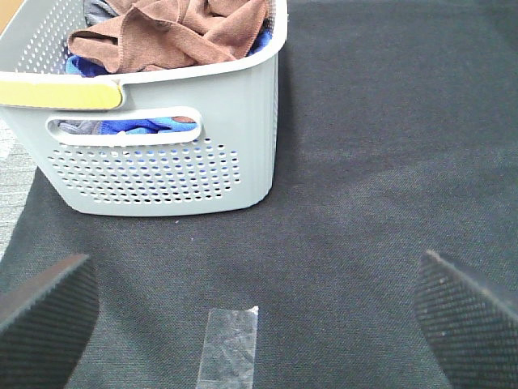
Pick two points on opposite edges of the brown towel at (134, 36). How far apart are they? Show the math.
True size ≈ 22.4 cm
Endpoints: (69, 36), (256, 36)
Apparent size = 256 - 69 = 187 px
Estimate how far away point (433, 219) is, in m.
0.41
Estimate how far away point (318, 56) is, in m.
0.60
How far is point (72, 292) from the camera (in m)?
0.10
